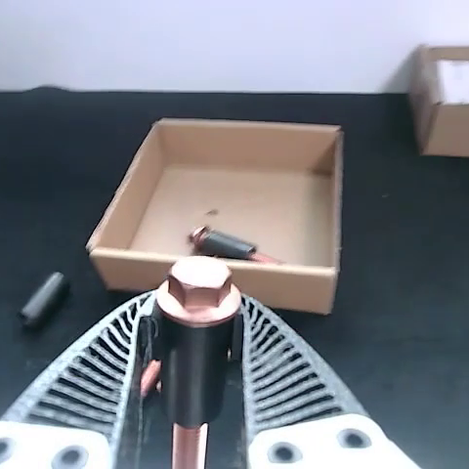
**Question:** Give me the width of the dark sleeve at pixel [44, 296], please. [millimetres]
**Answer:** 18 millimetres.

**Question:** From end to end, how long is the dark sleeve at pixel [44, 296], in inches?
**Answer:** 1.7 inches.

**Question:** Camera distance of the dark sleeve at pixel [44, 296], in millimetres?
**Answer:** 318 millimetres.

